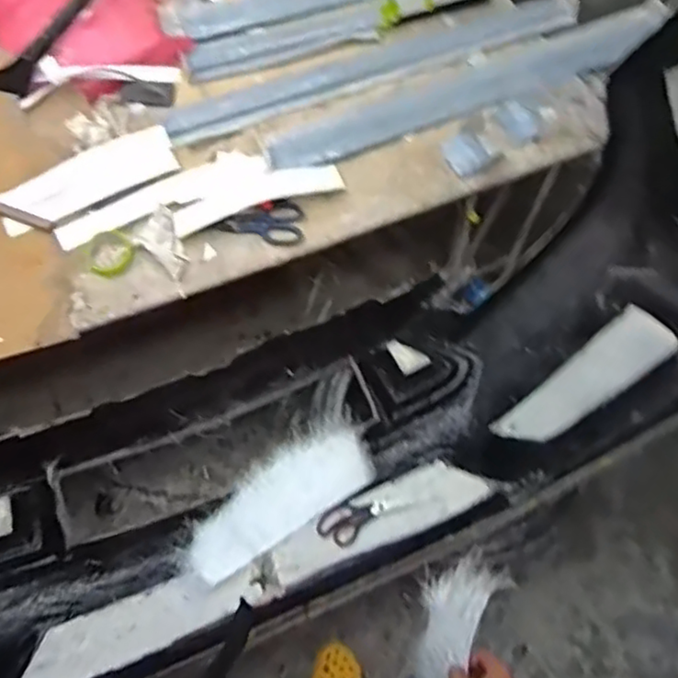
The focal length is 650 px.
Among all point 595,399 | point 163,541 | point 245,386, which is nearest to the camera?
point 595,399

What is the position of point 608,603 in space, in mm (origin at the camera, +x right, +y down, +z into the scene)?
(628, 615, 1524)

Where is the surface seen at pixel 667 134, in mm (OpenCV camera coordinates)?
(527, -328, 1050)

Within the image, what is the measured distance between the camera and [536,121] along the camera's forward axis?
4.596 ft

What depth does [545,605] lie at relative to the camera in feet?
4.95

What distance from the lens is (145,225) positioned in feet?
4.20

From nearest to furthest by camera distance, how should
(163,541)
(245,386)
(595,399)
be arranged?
(595,399), (163,541), (245,386)

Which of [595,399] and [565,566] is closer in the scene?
[595,399]

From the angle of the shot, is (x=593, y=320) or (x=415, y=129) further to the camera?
(x=415, y=129)

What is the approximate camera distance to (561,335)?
1268 millimetres

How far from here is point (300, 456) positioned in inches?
51.90

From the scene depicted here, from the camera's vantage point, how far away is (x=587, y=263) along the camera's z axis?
123.2cm

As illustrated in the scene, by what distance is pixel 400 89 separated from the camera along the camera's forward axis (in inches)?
57.96

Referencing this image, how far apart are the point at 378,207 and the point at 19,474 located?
0.90m

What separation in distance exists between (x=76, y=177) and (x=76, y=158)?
47 millimetres

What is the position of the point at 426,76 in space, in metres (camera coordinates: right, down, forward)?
(0.199, -0.595, 1.483)

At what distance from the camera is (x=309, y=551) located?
1237mm

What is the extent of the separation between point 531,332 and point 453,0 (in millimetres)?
841

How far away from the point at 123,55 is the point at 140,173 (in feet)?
1.06

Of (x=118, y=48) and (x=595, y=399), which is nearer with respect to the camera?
(x=595, y=399)

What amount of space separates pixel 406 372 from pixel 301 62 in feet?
2.53

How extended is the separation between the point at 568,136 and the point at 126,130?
0.95m

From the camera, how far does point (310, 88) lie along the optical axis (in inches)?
59.03
